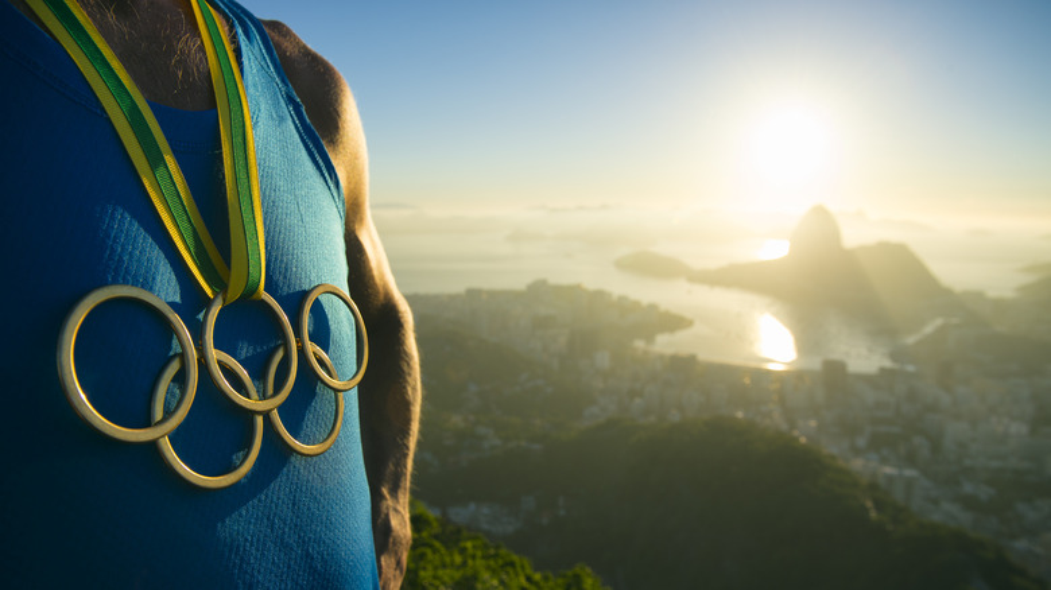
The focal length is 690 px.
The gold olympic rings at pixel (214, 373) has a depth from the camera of 56.8 centimetres.
